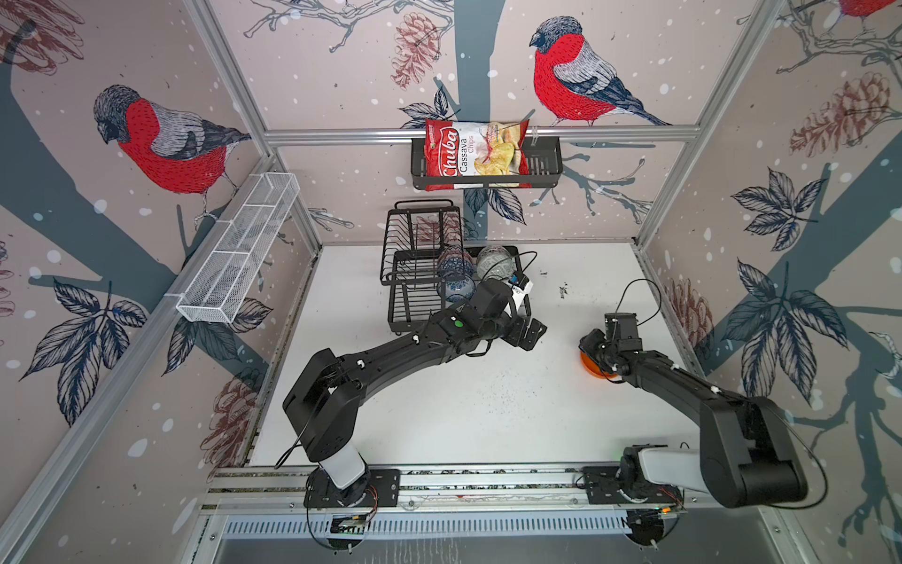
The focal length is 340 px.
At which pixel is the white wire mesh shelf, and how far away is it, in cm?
(221, 282), 73.0 cm
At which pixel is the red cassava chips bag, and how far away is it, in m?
(453, 148), 0.905 m
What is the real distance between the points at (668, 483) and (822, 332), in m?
0.42
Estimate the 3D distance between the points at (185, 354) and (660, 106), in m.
1.28
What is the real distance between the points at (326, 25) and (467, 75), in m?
0.34
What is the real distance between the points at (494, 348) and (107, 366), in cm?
66.1
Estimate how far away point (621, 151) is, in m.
1.04
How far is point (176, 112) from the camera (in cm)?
70.0
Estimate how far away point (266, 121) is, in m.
0.95
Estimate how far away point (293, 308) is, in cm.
112.9
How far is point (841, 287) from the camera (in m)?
0.65
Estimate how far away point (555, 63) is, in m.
0.86
